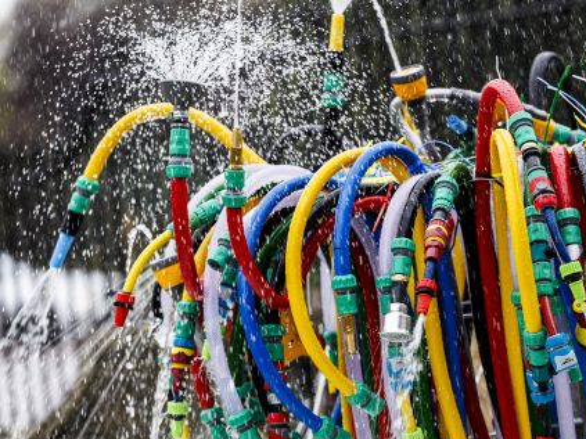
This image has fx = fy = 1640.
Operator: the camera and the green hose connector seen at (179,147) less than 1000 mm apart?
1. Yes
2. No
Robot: 2.
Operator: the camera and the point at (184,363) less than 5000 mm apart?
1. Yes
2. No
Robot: 1.
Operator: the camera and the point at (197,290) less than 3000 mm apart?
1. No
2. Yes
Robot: 2.
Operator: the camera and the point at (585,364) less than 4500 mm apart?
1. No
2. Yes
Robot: 2.
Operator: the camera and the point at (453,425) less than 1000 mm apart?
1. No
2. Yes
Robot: 1.
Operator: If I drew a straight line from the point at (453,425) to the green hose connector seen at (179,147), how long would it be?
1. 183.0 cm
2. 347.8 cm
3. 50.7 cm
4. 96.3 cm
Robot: 3.
